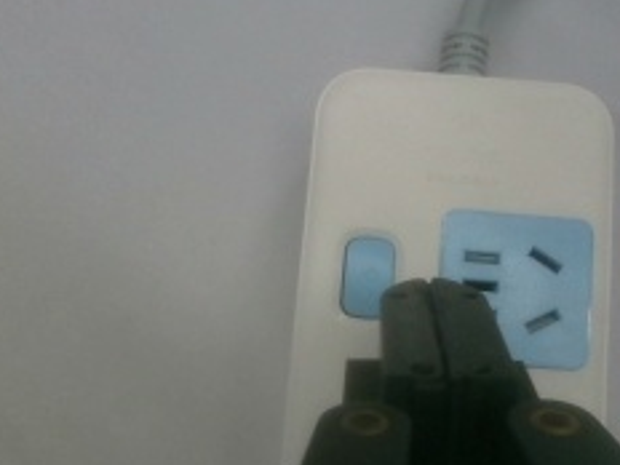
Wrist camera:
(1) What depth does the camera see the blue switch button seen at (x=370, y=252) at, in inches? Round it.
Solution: ~5 in
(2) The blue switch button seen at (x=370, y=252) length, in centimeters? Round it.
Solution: ~2 cm
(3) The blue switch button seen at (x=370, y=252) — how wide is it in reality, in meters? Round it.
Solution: ~0.01 m
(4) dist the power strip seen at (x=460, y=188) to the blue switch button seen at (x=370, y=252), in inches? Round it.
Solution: ~1 in
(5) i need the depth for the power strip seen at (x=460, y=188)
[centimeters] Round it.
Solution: ~13 cm
